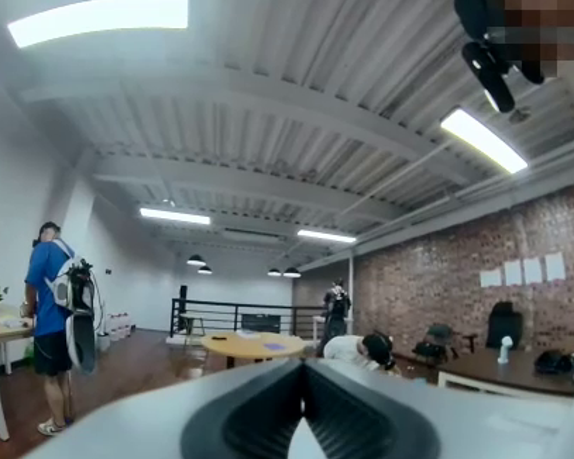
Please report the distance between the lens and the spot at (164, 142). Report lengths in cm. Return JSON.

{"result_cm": 236.2}

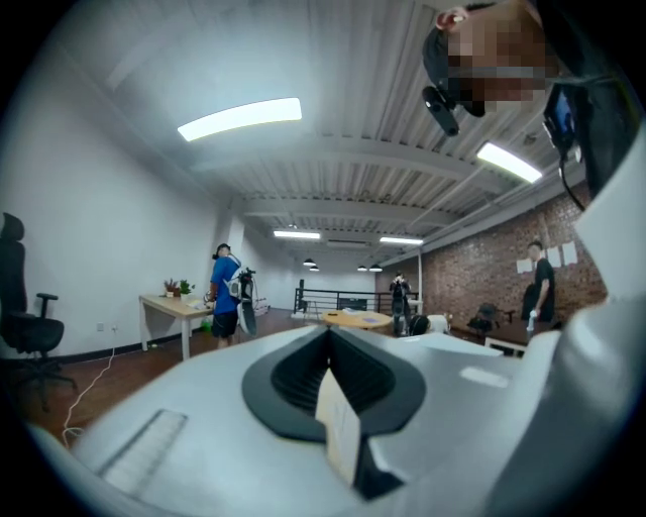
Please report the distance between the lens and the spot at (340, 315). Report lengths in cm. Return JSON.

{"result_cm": 199.8}

